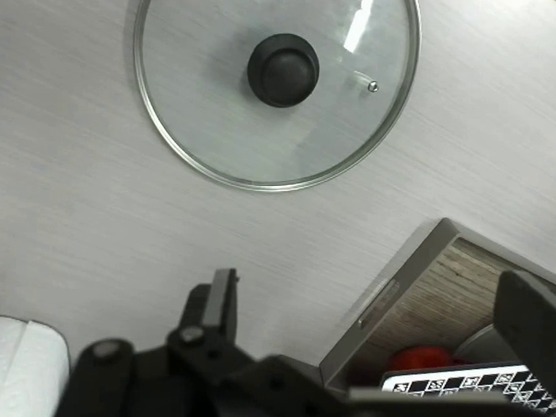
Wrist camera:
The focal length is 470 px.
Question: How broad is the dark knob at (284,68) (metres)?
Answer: 0.058 m

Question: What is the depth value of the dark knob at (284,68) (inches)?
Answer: 14.8 in

